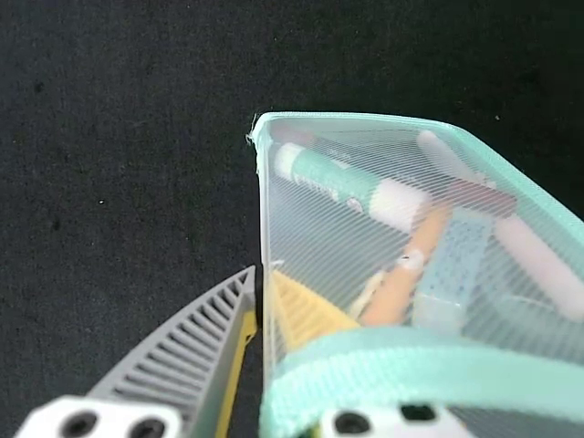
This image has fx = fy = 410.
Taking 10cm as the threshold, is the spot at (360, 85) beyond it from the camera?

yes

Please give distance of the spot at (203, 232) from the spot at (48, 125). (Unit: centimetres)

approximately 10cm

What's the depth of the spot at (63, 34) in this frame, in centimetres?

approximately 21cm

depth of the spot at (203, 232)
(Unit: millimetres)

approximately 237mm

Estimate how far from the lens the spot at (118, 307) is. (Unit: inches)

approximately 10in

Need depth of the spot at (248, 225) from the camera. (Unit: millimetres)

approximately 236mm

